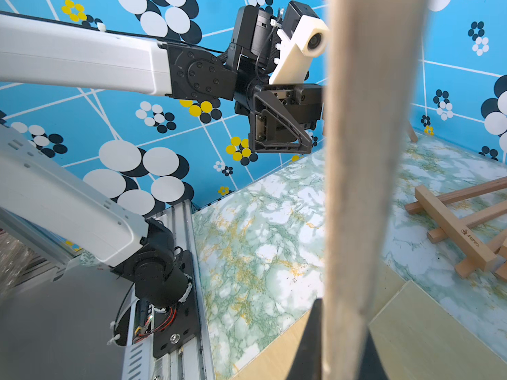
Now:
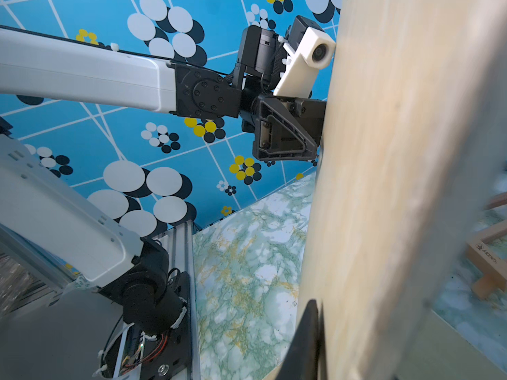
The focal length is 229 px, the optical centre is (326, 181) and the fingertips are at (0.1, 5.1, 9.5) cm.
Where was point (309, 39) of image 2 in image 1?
[304, 29]
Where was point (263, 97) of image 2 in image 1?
[258, 87]
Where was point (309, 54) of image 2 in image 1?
[304, 44]
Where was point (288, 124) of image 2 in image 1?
[282, 119]
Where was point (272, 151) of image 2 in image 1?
[268, 144]
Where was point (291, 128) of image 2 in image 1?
[286, 123]
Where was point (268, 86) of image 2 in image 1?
[263, 70]
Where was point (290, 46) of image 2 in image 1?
[284, 32]
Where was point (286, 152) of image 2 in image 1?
[281, 145]
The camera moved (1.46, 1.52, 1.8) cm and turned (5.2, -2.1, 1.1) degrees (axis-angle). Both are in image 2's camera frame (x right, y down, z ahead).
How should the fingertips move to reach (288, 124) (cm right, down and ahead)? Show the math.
Match in image 1: (282, 119)
Lens distortion: small
Without the rotation = (282, 119) rotated by (-5.2, 2.1, -1.1) degrees = (290, 142)
Disparity in y = 142 - 124 = 18 px
Pixels from centre = 142 - 181 = -39 px
Depth = (focal length * move down - pixels from centre * move ahead) / disparity = (229 * 1.52 - (-39) * 1.8) / 18 = (348.08 - (-70.2)) / 18 = 418.28 / 18 = 23.2 cm
Right of the camera ~ -3.9 cm
Down from the camera ~ -5.4 cm
Offset = (right, down, depth) - fingertips = (-3.9, -5.4, 23.2) - (0.1, 5.1, 9.5) = (-4.0, -10.5, 13.7) cm
If I closed now, would that point be between the fingertips? no
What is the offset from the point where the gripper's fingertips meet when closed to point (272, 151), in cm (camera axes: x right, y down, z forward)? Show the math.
Match in image 1: (268, 144)
Lens distortion: small
Without the rotation = (268, 144) rotated by (-5.2, 2.1, -1.1) degrees = (277, 166)
Disparity in y = 166 - 151 = 15 px
Pixels from centre = 166 - 181 = -15 px
Depth = (focal length * move down - pixels from centre * move ahead) / disparity = (229 * 1.52 - (-15) * 1.8) / 15 = (348.08 - (-27)) / 15 = 375.08 / 15 = 25.0 cm
Right of the camera ~ -5.9 cm
Down from the camera ~ -3.1 cm
Offset = (right, down, depth) - fingertips = (-5.9, -3.1, 25.0) - (0.1, 5.1, 9.5) = (-6.0, -8.2, 15.5) cm
If I closed now, would that point be between the fingertips? no
